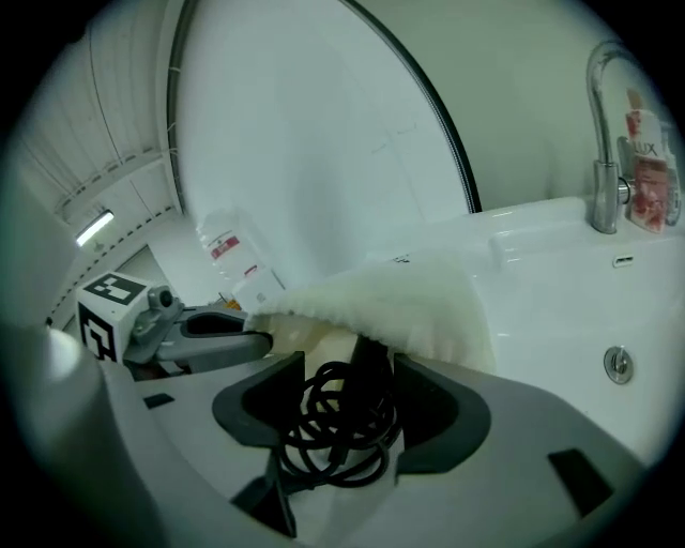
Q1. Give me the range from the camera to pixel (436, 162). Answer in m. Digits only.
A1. 0.247

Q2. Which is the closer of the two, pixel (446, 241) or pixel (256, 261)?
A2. pixel (446, 241)

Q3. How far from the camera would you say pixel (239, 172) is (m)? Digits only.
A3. 0.625

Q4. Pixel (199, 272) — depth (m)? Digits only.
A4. 1.423

